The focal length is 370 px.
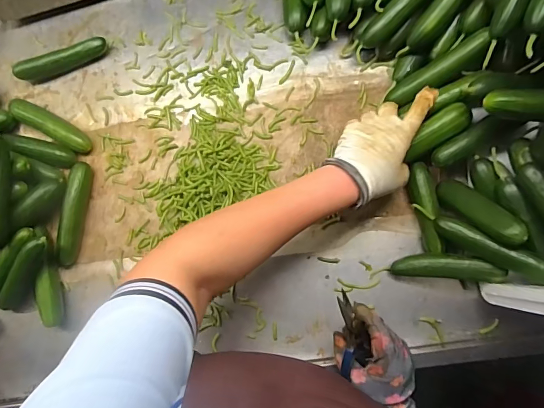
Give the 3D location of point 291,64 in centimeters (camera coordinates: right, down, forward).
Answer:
(2.4, -19.9, 53.8)

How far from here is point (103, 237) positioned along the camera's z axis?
50.5 cm

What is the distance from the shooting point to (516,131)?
46.6 cm

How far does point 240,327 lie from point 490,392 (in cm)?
108.0

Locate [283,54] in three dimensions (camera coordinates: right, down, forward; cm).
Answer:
(1.3, -21.6, 54.4)

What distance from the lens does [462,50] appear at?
462 millimetres

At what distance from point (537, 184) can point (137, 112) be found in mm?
496

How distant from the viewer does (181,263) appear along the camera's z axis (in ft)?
1.020

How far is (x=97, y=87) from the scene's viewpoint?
0.538 m

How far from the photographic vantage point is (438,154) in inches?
18.48

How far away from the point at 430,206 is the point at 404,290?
11.2cm

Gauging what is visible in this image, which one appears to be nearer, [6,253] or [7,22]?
[6,253]

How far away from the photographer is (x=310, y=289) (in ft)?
1.609

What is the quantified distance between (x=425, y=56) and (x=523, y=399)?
1185 mm

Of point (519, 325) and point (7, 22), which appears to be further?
point (7, 22)

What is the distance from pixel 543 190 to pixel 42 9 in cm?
69.8

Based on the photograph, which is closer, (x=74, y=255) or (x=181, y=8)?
(x=74, y=255)

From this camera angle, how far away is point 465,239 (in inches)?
17.32

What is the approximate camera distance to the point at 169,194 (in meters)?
0.508

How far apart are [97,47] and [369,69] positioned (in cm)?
39.3

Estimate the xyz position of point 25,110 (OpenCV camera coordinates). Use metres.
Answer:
(-0.354, -0.134, 0.498)
